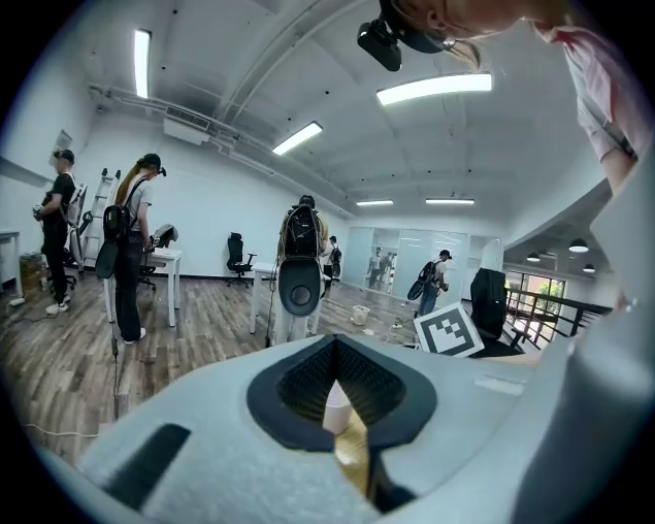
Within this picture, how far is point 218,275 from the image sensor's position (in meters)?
3.13

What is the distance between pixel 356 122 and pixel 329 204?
2788mm

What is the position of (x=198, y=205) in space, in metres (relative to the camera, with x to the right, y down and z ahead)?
(-2.695, -1.174, 2.619)

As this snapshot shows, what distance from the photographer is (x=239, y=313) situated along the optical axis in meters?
2.09

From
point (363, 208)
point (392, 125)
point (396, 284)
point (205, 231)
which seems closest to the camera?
point (392, 125)

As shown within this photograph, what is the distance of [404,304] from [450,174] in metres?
3.51

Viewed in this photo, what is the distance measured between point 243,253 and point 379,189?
4122 mm

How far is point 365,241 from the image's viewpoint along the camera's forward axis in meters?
5.44

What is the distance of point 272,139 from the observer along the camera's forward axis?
9.214 ft

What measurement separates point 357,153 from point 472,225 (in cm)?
385.3

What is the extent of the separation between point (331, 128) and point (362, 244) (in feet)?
12.55

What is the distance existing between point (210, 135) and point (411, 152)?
3.87m

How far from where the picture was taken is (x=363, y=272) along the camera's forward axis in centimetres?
533.6

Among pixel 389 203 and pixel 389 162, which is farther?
pixel 389 203

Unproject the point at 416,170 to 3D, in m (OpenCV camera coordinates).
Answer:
(2.061, -2.135, 3.032)

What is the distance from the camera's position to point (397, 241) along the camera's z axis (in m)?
4.79

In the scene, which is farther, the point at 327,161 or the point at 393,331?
the point at 327,161

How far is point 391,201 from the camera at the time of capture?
434.2 centimetres

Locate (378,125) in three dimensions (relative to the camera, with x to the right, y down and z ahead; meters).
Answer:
(0.869, -2.378, 2.114)

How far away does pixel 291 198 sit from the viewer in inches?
164.07

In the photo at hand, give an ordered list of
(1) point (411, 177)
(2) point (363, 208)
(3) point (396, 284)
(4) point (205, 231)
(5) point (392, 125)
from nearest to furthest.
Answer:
(5) point (392, 125), (4) point (205, 231), (1) point (411, 177), (3) point (396, 284), (2) point (363, 208)

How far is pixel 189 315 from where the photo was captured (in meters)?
1.59

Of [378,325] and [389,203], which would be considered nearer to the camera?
[378,325]
